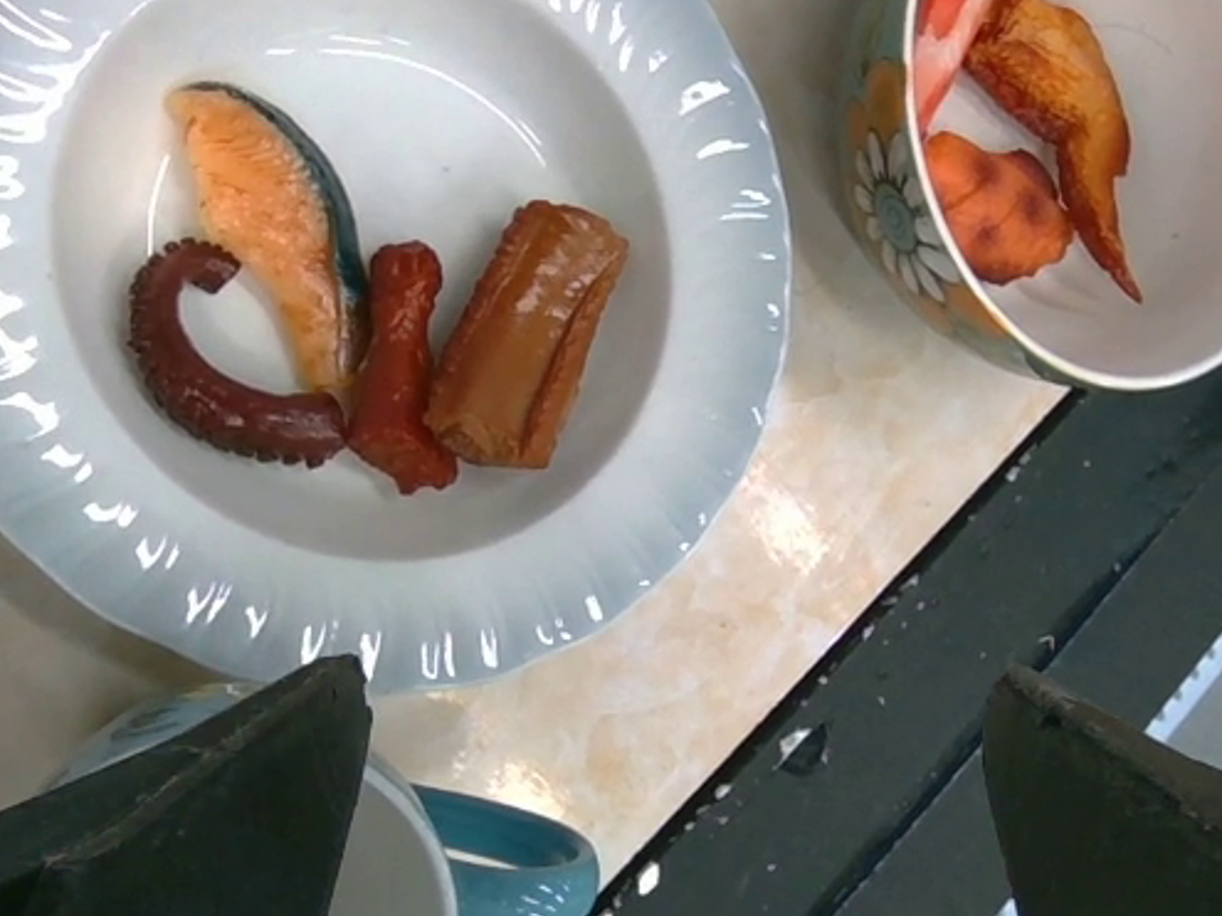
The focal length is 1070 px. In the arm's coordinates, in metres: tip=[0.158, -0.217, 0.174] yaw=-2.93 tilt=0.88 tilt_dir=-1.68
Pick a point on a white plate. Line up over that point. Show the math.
White plate: at (497, 85)
Going straight down, the gripper lands at: (478, 608)
Error right in the picture ≈ 0.009 m
Error up in the picture ≈ 0.136 m
Picture right, in the arm's axes = (cos(yaw), sin(yaw)) = (cos(-2.93), sin(-2.93)) = (-0.978, -0.210)
Picture up, in the arm's axes = (-sin(yaw), cos(yaw)) = (0.210, -0.978)
Move = error right × picture right + error up × picture up = 0.009 × (-0.978, -0.210) + 0.136 × (0.210, -0.978) = (0.020, -0.135) m
Target = tip + move = (0.158, -0.217) + (0.020, -0.135) = (0.178, -0.352) m
Distance to move = √(0.020² + (-0.135)²) = 0.136 m
Lined up already (within 0.02 m)? 0.136 ≥ 0.02, so no
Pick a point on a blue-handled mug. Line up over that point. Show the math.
Blue-handled mug: at (418, 895)
Going straight down, the gripper lands at: (478, 608)
Error right in the picture ≈ -0.025 m
Error up in the picture ≈ -0.048 m
Picture right, in the arm's axes = (cos(yaw), sin(yaw)) = (cos(-2.93), sin(-2.93)) = (-0.978, -0.210)
Picture up, in the arm's axes = (-sin(yaw), cos(yaw)) = (0.210, -0.978)
Move = error right × picture right + error up × picture up = -0.025 × (-0.978, -0.210) + (-0.048) × (0.210, -0.978) = (0.014, 0.052) m
Target = tip + move = (0.158, -0.217) + (0.014, 0.052) = (0.172, -0.165) m
Distance to move = √(0.014² + 0.052²) = 0.054 m
Lined up already (within 0.02 m)? 0.054 ≥ 0.02, so no
